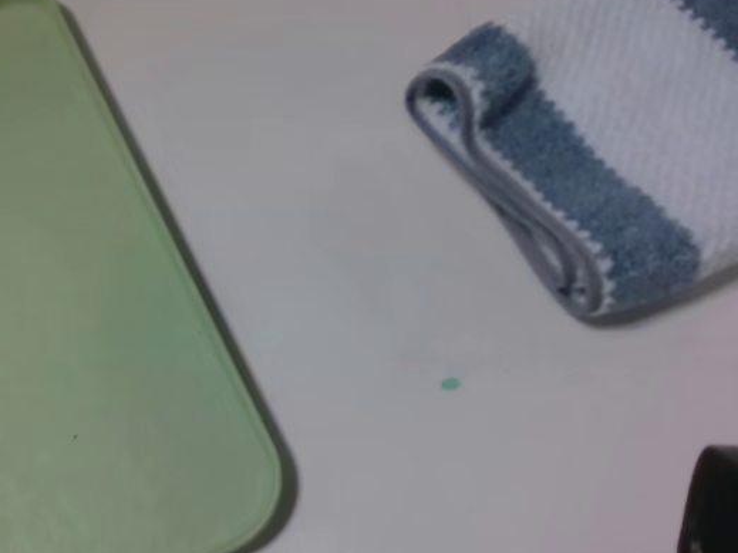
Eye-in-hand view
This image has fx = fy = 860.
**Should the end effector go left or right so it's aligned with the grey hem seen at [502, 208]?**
Relative to the end effector, the grey hem seen at [502, 208] falls on the right.

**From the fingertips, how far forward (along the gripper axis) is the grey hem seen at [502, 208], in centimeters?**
Along the tool axis, the grey hem seen at [502, 208] sits beyond the tool tip by 31.1 centimeters.

